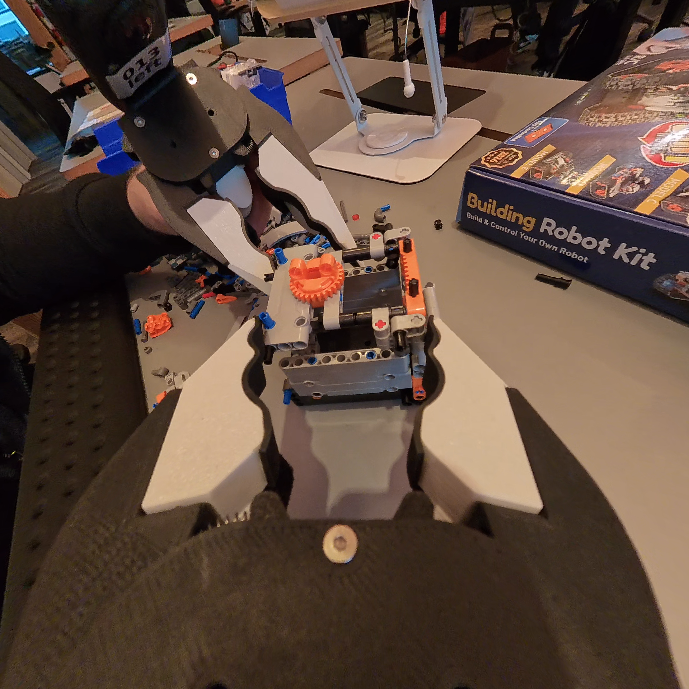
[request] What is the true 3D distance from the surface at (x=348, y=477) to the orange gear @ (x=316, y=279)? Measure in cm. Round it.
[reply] 13 centimeters
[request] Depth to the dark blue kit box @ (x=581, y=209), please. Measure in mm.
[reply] 197 millimeters
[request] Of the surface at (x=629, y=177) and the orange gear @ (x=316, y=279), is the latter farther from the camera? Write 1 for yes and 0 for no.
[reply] 0
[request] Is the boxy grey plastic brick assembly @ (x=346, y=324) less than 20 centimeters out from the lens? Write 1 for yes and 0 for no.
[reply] 1
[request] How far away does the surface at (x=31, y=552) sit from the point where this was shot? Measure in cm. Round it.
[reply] 19 centimeters
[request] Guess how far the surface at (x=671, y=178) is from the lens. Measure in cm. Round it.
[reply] 19 centimeters
